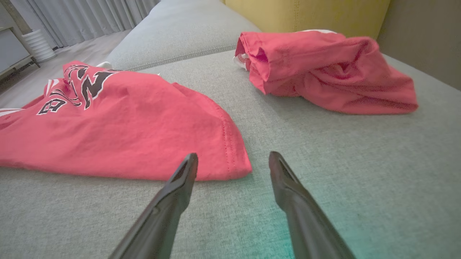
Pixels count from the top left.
### Would you mind estimating how wide the red garment seen at column 323, row 68 is? Measure in inches.
2.5 inches.

### Compute the real length of the red garment seen at column 323, row 68. Measure in inches.
8.0 inches.

### What depth does the camera see the red garment seen at column 323, row 68 at? Measure in inches.
5.9 inches.

